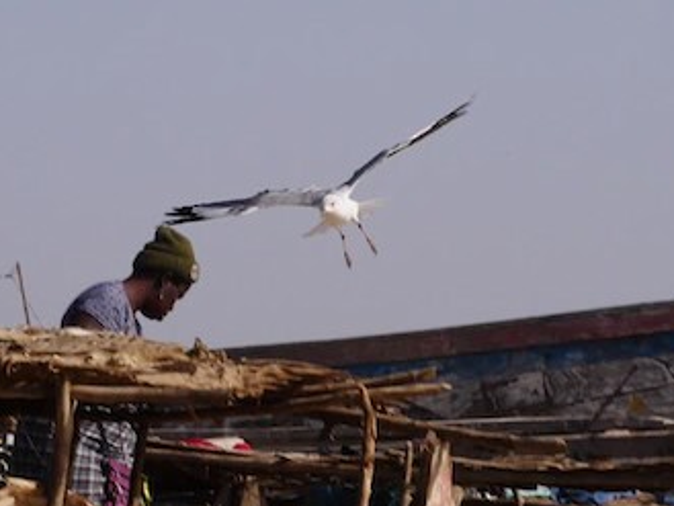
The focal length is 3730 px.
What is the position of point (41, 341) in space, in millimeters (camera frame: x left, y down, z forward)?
(1028, 307, 12992)

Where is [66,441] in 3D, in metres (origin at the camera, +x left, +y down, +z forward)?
(0.88, 0.61, 12.06)

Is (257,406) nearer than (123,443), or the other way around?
(257,406)

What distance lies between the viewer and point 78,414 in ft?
46.2

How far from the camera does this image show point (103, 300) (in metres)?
15.5

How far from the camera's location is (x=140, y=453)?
15041 millimetres

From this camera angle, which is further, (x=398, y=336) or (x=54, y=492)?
(x=398, y=336)

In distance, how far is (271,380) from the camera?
12.9 metres

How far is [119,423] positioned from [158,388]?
2802 mm

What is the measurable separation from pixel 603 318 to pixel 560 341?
2.14 ft

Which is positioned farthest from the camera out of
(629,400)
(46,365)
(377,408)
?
(629,400)

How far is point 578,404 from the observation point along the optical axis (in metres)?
30.1

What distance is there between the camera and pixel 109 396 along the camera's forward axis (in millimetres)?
12394

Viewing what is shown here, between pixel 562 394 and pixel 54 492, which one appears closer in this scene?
pixel 54 492

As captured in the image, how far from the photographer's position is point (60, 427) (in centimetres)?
1202

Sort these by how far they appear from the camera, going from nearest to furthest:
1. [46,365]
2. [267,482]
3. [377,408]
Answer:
1. [46,365]
2. [377,408]
3. [267,482]

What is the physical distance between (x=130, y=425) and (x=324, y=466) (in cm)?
92

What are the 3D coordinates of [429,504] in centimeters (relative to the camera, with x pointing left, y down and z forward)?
(-34, 94, 1388)

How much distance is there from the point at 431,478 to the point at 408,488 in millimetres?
532

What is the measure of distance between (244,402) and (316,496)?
4123 millimetres

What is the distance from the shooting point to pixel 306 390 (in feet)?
43.9

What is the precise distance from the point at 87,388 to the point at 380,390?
163 cm

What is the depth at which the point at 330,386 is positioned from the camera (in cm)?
1331
